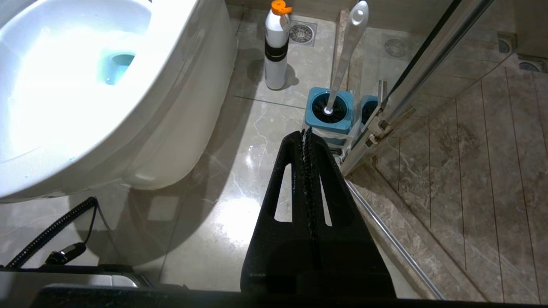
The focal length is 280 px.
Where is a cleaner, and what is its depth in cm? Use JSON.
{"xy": [276, 32], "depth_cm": 63.4}
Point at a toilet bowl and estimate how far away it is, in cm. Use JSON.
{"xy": [117, 65], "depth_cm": 59.2}
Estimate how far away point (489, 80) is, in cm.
83.8
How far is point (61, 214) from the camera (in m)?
0.694
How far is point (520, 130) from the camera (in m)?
0.779
